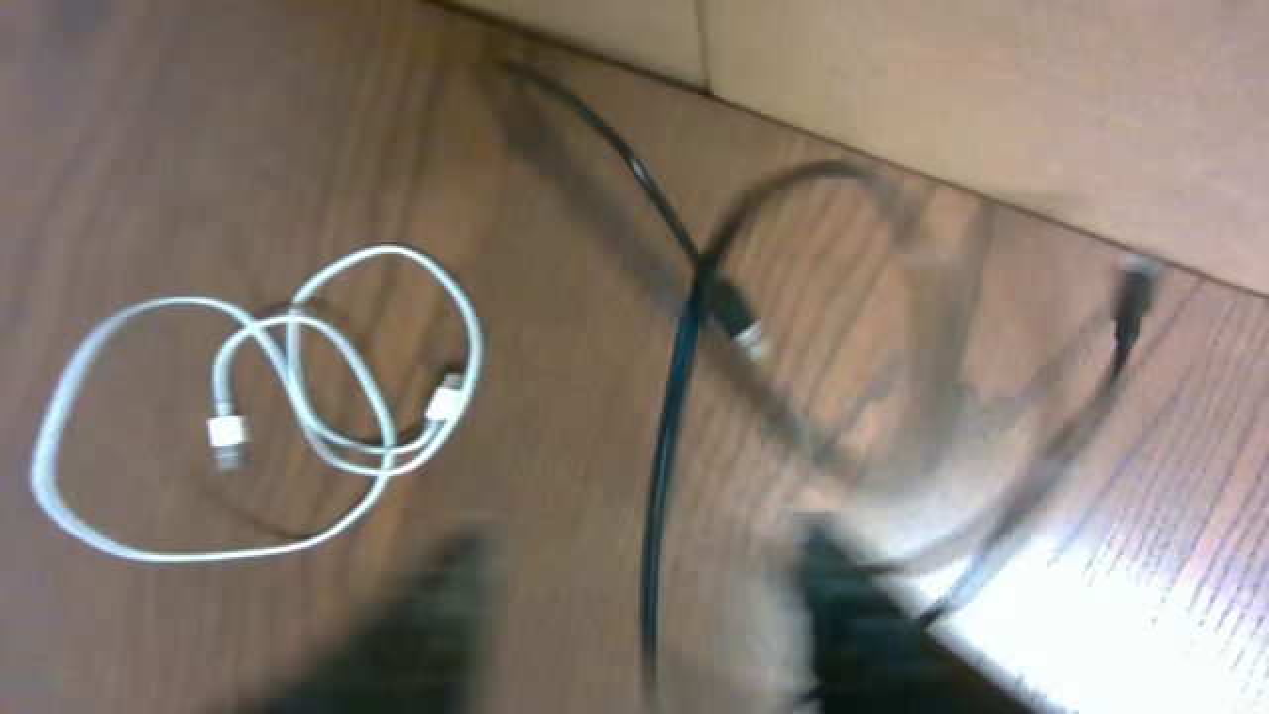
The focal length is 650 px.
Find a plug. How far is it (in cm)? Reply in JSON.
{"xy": [227, 427], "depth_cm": 32.8}
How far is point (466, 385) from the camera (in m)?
0.301
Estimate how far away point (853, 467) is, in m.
0.271
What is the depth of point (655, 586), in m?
0.290
